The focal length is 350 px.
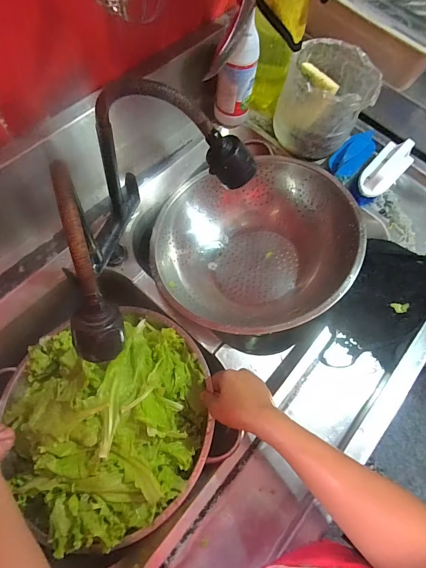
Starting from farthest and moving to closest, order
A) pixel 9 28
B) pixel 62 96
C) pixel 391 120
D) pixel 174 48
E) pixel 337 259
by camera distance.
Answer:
pixel 391 120
pixel 337 259
pixel 174 48
pixel 62 96
pixel 9 28

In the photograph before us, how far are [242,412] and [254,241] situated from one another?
40.1cm

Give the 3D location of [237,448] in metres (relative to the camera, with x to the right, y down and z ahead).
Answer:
(0.034, 0.227, 0.479)

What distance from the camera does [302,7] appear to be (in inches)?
15.65

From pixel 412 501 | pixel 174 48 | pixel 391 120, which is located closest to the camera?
pixel 412 501

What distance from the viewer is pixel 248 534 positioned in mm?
439

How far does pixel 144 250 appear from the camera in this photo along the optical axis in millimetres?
662

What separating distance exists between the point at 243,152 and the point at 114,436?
15.52 inches

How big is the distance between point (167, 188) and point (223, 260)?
180 mm

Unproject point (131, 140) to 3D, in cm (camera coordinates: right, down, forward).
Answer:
(-14.3, -25.1, 61.0)

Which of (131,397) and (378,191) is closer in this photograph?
(131,397)

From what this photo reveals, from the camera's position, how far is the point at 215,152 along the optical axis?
414 millimetres

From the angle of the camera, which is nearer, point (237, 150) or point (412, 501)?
point (412, 501)

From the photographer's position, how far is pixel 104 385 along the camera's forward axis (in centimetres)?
48.0

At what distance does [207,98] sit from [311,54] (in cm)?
20.4

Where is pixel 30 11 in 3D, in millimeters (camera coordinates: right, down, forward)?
(-192, -287, 367)

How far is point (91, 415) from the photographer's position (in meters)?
0.463

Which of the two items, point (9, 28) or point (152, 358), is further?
point (152, 358)

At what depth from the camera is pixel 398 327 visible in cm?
57.2

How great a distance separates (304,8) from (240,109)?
279 millimetres

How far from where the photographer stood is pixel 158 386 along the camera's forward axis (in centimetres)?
49.2

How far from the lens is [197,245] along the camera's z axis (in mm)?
721

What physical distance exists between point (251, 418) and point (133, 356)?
0.205 metres
